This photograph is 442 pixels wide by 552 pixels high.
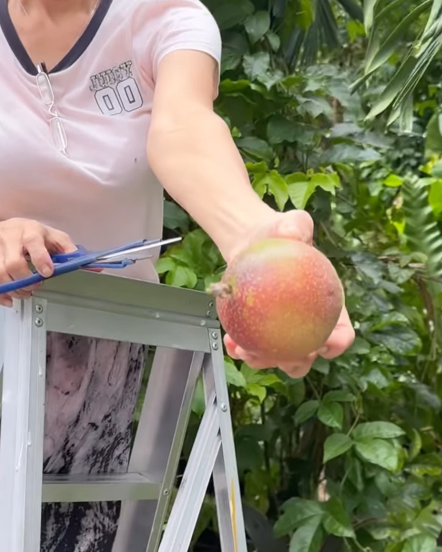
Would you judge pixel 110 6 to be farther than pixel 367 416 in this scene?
No

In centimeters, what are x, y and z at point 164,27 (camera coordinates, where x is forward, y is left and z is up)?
(69, 5, 21)

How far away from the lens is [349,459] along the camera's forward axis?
1.34m

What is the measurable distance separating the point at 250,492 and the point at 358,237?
0.55 metres

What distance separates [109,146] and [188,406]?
0.29 m

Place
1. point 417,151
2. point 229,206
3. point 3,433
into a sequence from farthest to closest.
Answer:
point 417,151 → point 3,433 → point 229,206

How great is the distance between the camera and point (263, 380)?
1213 millimetres

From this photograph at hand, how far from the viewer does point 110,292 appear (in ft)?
2.23

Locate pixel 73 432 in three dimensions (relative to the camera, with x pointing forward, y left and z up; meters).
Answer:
(0.77, 0.14, -0.15)

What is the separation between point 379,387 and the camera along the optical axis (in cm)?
144

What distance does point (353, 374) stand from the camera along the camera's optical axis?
4.52ft

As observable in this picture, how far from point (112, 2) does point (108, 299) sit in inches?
10.1

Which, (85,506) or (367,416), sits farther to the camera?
(367,416)

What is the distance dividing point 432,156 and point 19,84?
7.62ft

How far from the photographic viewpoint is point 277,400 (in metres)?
1.50

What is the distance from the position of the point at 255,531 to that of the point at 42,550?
0.69 meters

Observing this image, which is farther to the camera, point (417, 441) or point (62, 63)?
point (417, 441)

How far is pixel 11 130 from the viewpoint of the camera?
0.67 metres

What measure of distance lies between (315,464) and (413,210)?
840 millimetres

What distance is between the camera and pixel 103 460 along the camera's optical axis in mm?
806

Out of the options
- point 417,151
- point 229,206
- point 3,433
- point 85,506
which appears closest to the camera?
point 229,206

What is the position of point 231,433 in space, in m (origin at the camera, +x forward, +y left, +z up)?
(0.79, -0.01, -0.15)

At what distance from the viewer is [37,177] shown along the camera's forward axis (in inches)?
26.3
